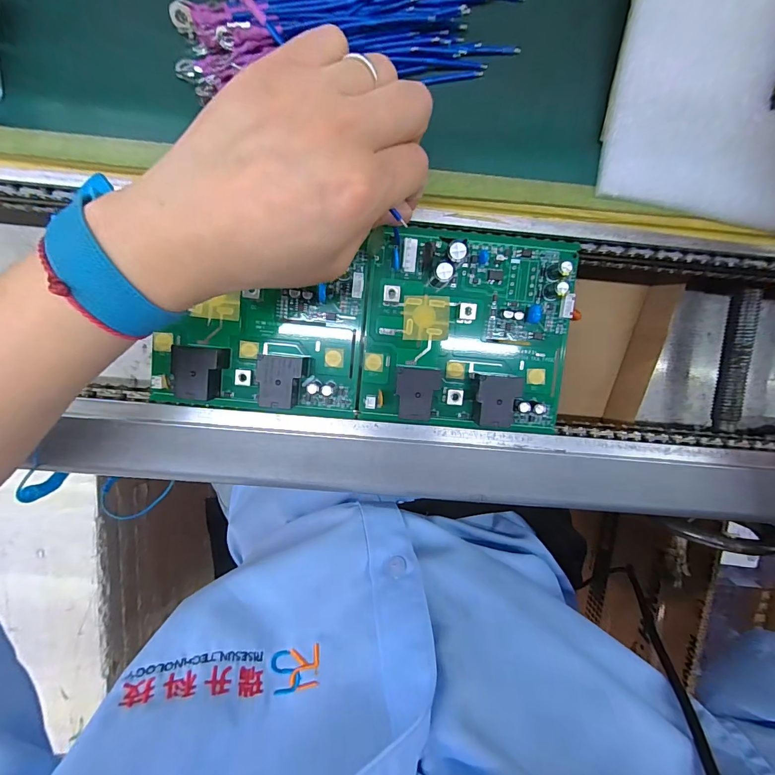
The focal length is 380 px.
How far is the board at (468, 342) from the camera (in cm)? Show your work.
Edge pixels: (363, 330), (568, 330)
True size ~ 12.7 cm
Size in the image = 568 - 363 = 205 px
Distance = focal length * true size / size in the image = 380 * 12.7 / 205 = 23.5 cm
